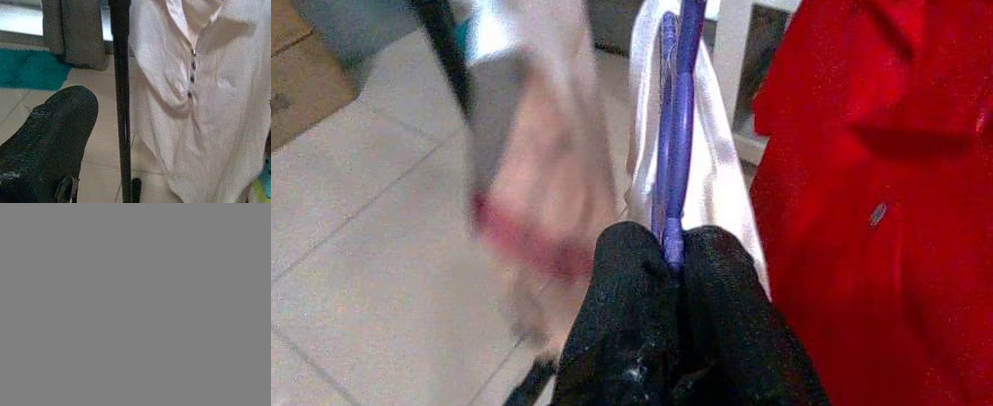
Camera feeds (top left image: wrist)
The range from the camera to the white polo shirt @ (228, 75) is 14 inches.
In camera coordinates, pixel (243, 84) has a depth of 14 inches.
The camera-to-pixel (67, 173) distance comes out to 3 inches.
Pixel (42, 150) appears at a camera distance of 3 inches.
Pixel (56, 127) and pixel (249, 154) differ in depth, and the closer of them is pixel (56, 127).
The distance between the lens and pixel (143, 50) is 18 inches.
